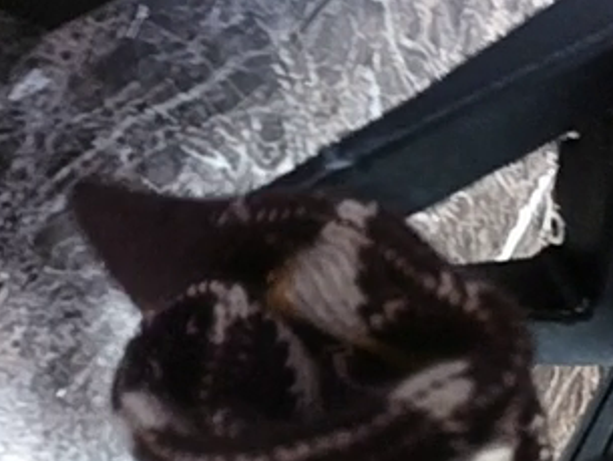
* **camera range to the spot at (x=485, y=105):** 7.3 cm
* **depth to the spot at (x=342, y=103):** 19.0 cm
* **Euclidean the spot at (x=557, y=389)–the spot at (x=342, y=103):** 17.3 cm
* **point-to-point distance the spot at (x=406, y=19)–the spot at (x=11, y=343):** 14.4 cm
* **farther object (the spot at (x=406, y=19) | the spot at (x=101, y=327)):** the spot at (x=406, y=19)
